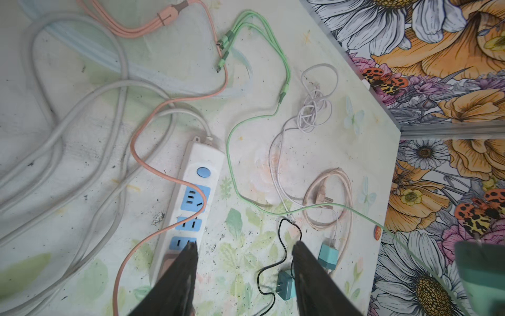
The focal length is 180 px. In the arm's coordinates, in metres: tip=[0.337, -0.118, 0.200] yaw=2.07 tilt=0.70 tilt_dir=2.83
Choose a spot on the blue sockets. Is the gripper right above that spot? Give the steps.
Blue sockets: at (192, 198)
Going straight down, the gripper lands at: (179, 193)
Error right in the image ≈ 0.017 m
Error up in the image ≈ -0.008 m
Image right, in the arm's axes = (cos(yaw), sin(yaw)) = (cos(2.07), sin(2.07)) = (-0.479, 0.878)
Image up, in the arm's axes = (-sin(yaw), cos(yaw)) = (-0.878, -0.479)
Move = error right * image right + error up * image up = 0.017 * (-0.479, 0.878) + (-0.008) * (-0.878, -0.479) = (-0.001, 0.019) m
Goal = tip + move = (0.337, -0.118) + (-0.001, 0.019) = (0.336, -0.099) m
Length of the move = sqrt((-0.001)^2 + 0.019^2) = 0.019 m
Lined up (within 0.02 m)? 0.019 < 0.02, so yes
